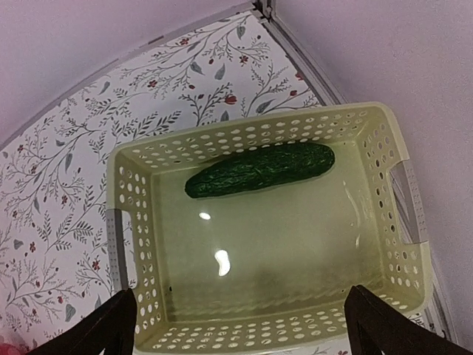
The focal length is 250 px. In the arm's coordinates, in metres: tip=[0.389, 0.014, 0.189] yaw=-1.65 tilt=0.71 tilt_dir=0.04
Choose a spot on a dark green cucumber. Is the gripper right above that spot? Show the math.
Dark green cucumber: pixel (261, 168)
Where the gripper would land: (256, 265)
Gap right in the image ~ 0.010 m
Gap up in the image ~ 0.102 m
Image right, in the arm's axes = (cos(yaw), sin(yaw)) = (cos(-1.65), sin(-1.65)) = (-0.079, -0.997)
Image up, in the arm's axes = (-sin(yaw), cos(yaw)) = (0.997, -0.079)
Move = gap right * image right + gap up * image up = 0.010 * (-0.079, -0.997) + 0.102 * (0.997, -0.079) = (0.101, -0.018) m
Target = tip + move = (0.389, 0.014) + (0.101, -0.018) = (0.490, -0.004) m
Distance to move = sqrt(0.101**2 + (-0.018)**2) = 0.103 m
Lined up (within 0.02 m)? 0.103 >= 0.02, so no
